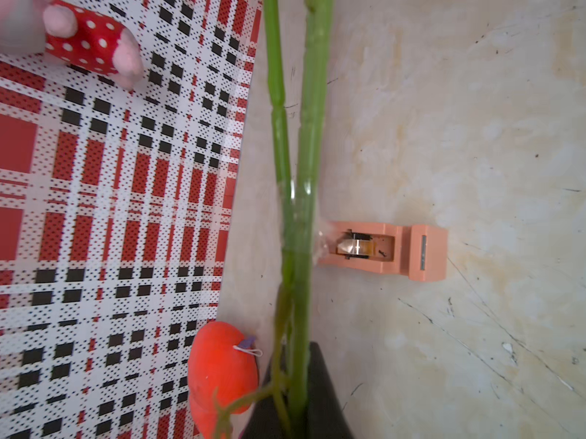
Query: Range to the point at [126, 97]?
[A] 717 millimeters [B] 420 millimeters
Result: [B] 420 millimeters
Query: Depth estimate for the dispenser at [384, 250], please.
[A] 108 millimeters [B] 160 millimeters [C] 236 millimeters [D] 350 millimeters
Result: [C] 236 millimeters
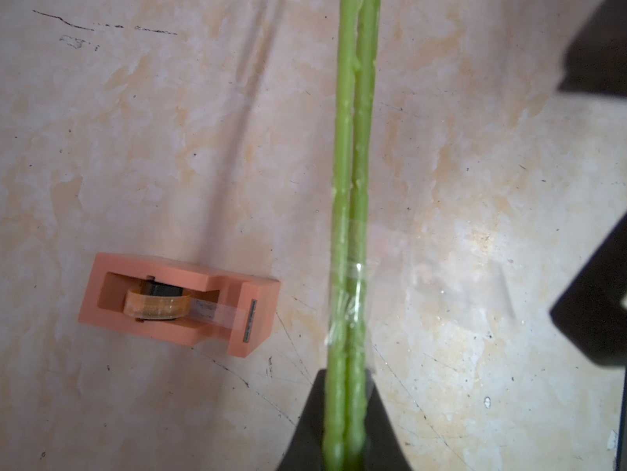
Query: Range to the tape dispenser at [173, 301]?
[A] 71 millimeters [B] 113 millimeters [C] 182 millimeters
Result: [C] 182 millimeters
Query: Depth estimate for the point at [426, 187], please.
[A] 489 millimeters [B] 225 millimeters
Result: [B] 225 millimeters
